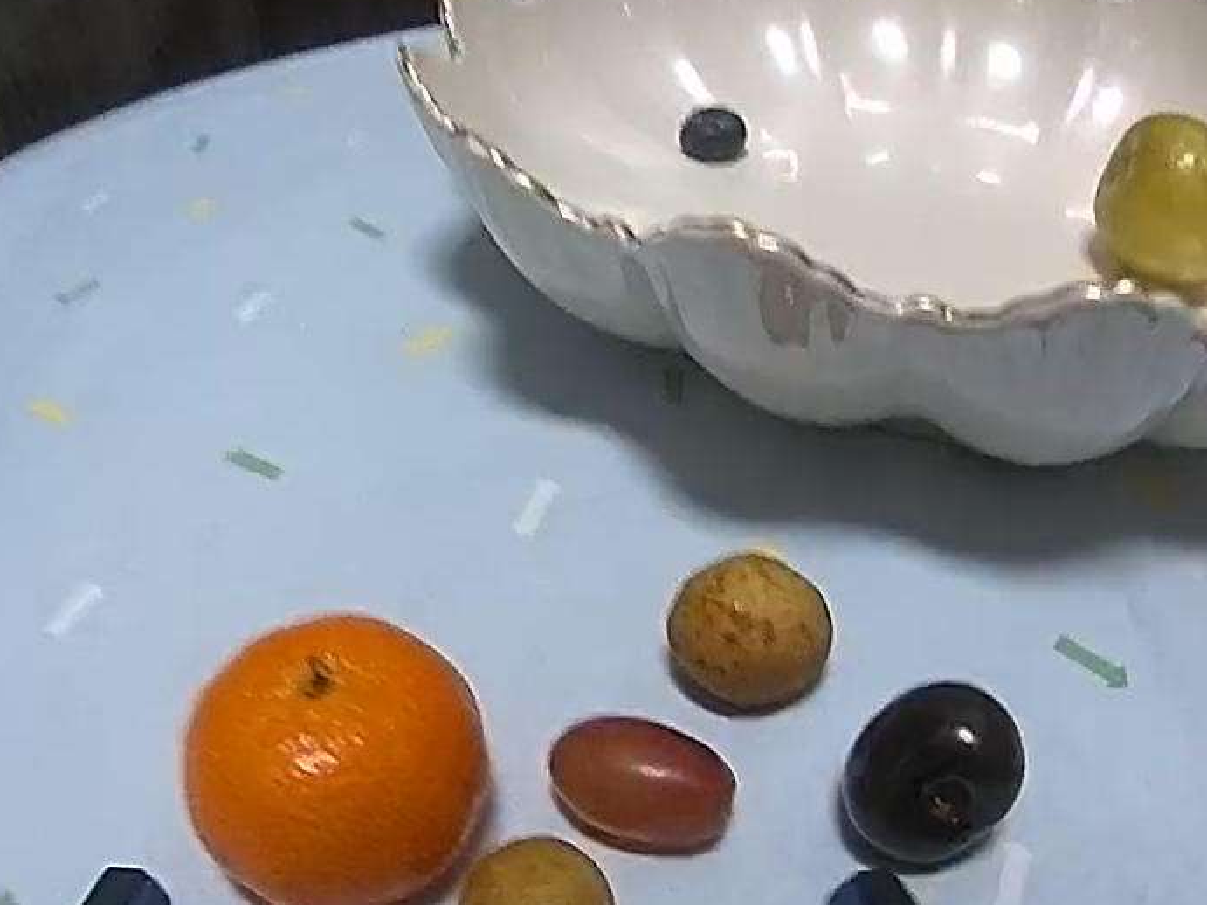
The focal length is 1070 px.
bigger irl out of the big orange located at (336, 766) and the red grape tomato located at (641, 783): the big orange
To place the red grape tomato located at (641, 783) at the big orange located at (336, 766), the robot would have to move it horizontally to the left in the image.
